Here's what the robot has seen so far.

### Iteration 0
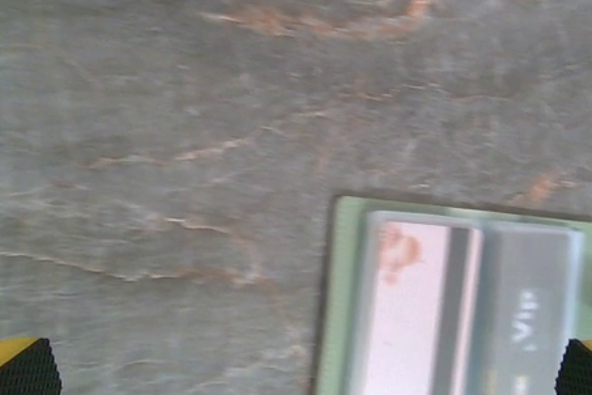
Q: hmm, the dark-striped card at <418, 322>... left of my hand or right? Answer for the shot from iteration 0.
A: right

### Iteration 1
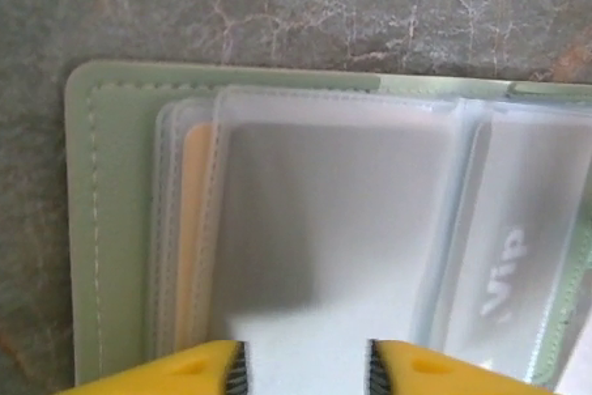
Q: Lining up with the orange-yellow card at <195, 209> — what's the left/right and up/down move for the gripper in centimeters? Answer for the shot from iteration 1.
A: left: 2.0 centimeters and up: 2.6 centimeters

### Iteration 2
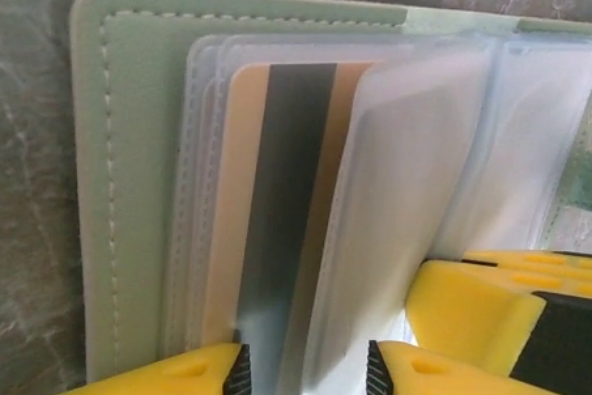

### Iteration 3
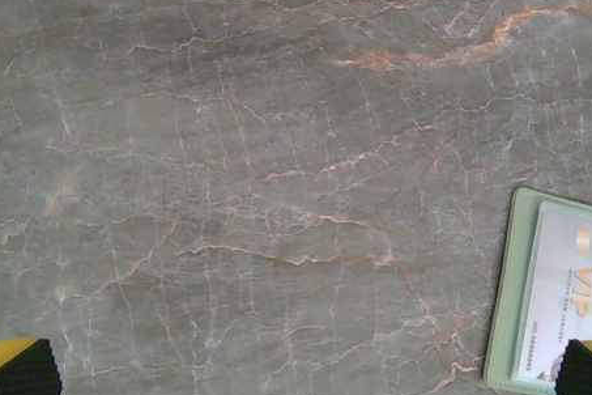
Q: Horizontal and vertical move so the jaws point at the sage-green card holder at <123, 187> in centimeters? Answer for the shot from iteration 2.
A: left: 2.6 centimeters and up: 3.8 centimeters
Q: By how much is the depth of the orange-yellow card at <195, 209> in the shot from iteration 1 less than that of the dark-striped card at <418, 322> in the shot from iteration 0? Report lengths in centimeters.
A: 13.1 centimeters
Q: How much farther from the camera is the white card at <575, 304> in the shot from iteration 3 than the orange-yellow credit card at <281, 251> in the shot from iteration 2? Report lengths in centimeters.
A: 17.7 centimeters
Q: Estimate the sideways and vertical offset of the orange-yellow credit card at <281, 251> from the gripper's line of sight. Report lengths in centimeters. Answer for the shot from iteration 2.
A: left: 0.5 centimeters and up: 1.9 centimeters
